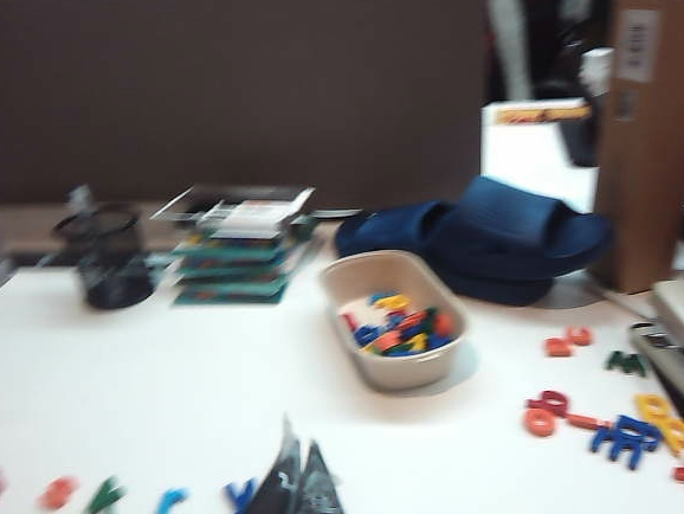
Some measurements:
farther item, the spot at <619, 473> vs the spot at <107, 238>:
the spot at <107, 238>
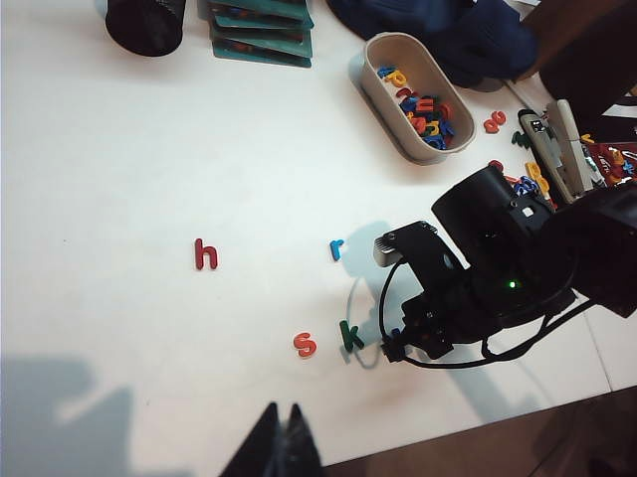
farther item, the spot at <502, 239> vs the spot at <587, 434>:
the spot at <587, 434>
